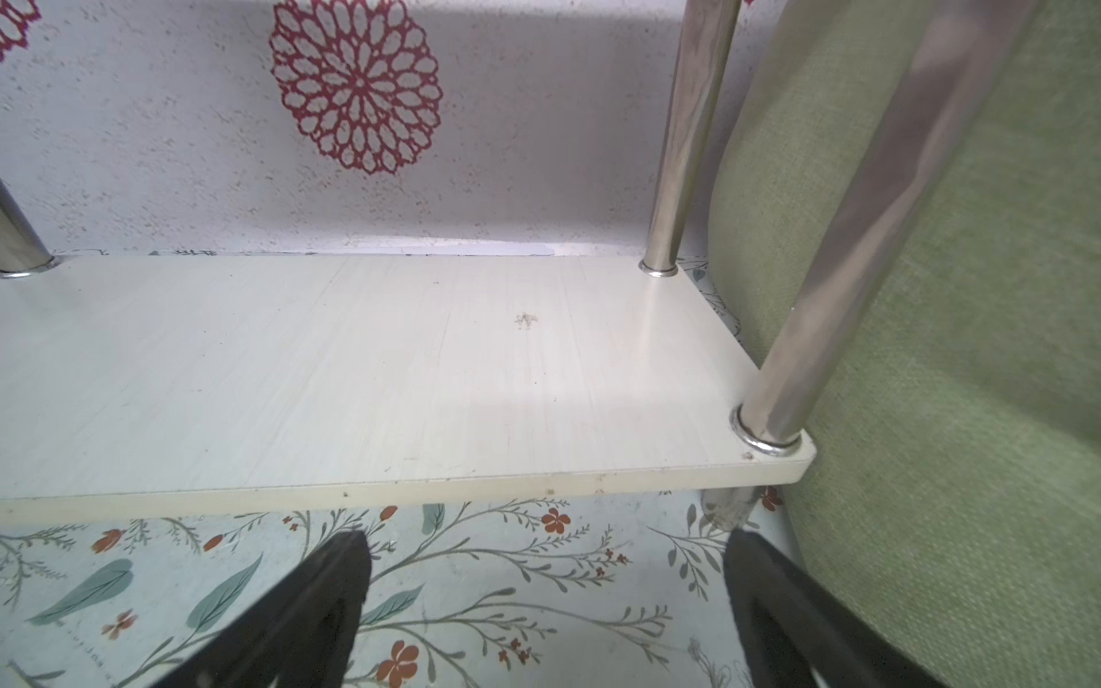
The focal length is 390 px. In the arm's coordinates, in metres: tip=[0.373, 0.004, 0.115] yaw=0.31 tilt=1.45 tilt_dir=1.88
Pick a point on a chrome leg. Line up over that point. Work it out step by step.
Chrome leg: at (972, 30)
Going straight down, the gripper lands at: (545, 633)
Gap right in the image ≈ 0.104 m
Gap up in the image ≈ 0.069 m
Image right, in the arm's axes = (cos(yaw), sin(yaw)) = (cos(0.31), sin(0.31)) = (0.952, 0.305)
Image up, in the arm's axes = (-sin(yaw), cos(yaw)) = (-0.305, 0.952)
Move = gap right × image right + gap up × image up = 0.104 × (0.952, 0.305) + 0.069 × (-0.305, 0.952) = (0.078, 0.097) m
New position = tip + move = (0.373, 0.004) + (0.078, 0.097) = (0.451, 0.101) m
Distance to move = √(0.078² + 0.097²) = 0.124 m
Already lined up (within 0.02 m)? 0.124 ≥ 0.02, so no
